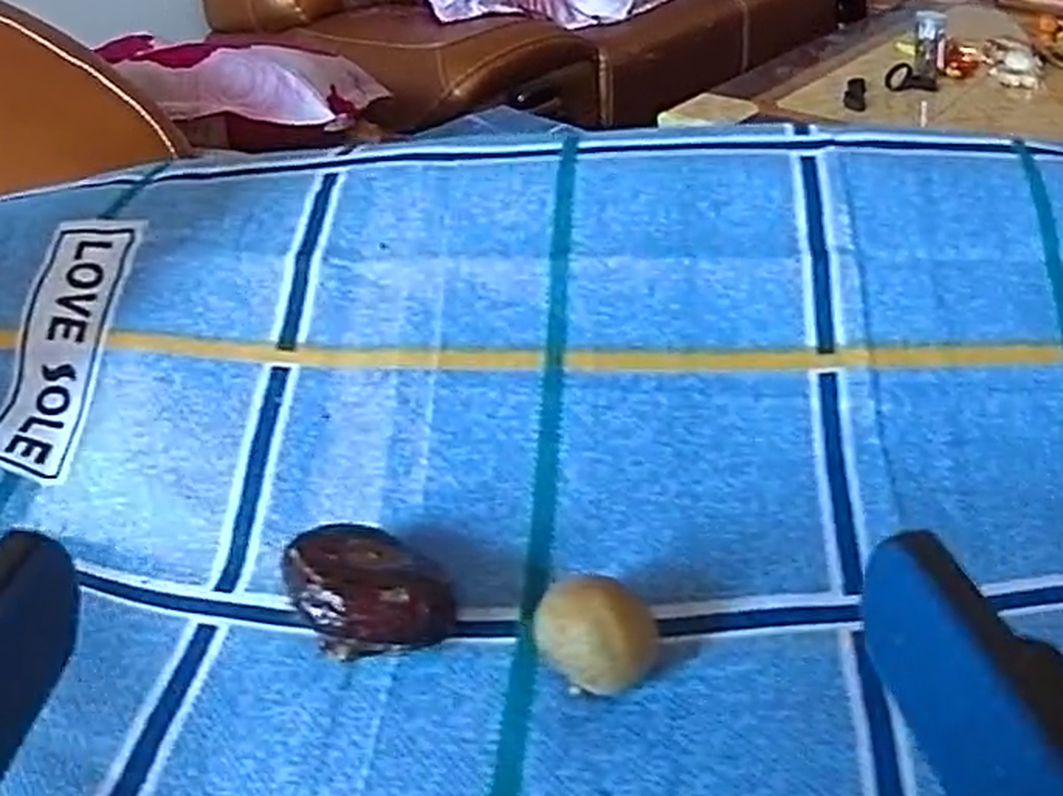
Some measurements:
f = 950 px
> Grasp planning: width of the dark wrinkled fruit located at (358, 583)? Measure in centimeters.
Close to 3.5cm.
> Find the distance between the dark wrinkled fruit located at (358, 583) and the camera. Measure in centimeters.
That's 19.5cm.
